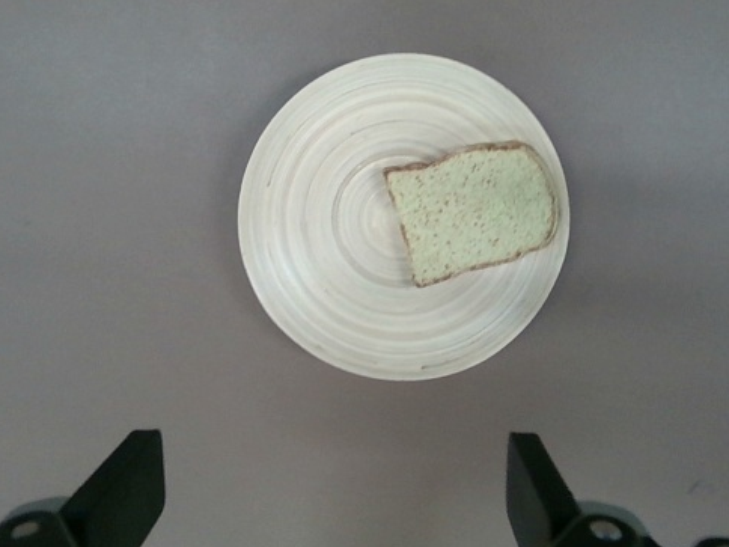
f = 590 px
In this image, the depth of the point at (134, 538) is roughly 14 cm.
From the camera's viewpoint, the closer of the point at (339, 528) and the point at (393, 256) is the point at (393, 256).
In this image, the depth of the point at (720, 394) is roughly 62 cm.
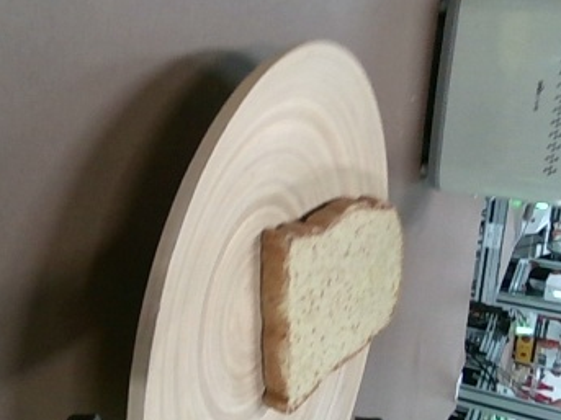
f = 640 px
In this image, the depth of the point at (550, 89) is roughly 69 cm.
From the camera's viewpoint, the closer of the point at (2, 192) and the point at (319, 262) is the point at (2, 192).
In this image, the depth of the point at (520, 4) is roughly 70 cm.
